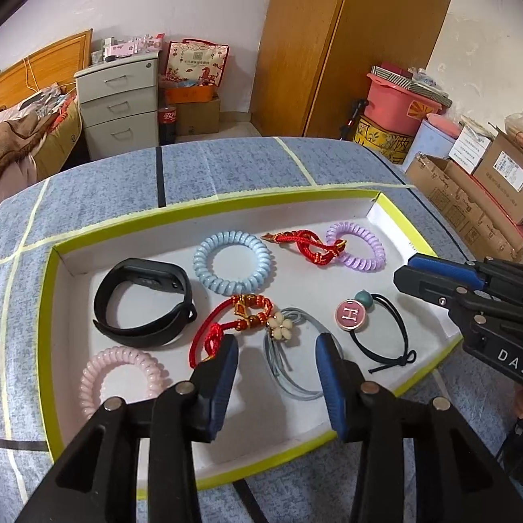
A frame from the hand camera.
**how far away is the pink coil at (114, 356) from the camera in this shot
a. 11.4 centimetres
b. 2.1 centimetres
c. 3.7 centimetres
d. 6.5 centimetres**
a. 11.4 centimetres

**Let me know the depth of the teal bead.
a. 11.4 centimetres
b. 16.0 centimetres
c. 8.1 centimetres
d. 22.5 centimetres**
b. 16.0 centimetres

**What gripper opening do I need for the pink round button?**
2.1 centimetres

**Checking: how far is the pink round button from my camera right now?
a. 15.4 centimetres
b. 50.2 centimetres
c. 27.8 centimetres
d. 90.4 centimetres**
a. 15.4 centimetres

